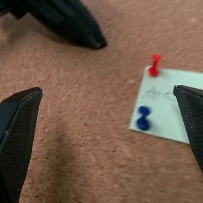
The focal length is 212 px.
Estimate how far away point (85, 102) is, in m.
0.13
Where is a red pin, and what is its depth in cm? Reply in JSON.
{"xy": [154, 67], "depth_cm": 13.6}
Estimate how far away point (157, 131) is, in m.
0.11
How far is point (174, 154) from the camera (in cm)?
10.2
